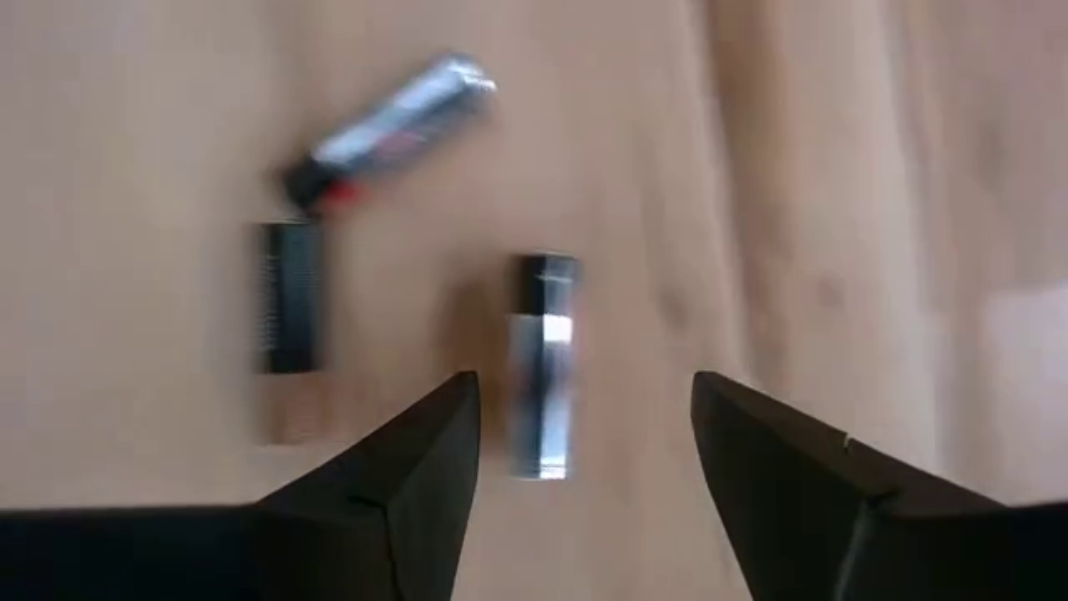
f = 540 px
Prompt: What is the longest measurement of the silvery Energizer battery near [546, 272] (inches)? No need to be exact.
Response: Around 2 in.

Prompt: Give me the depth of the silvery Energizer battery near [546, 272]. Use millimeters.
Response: Around 118 mm.

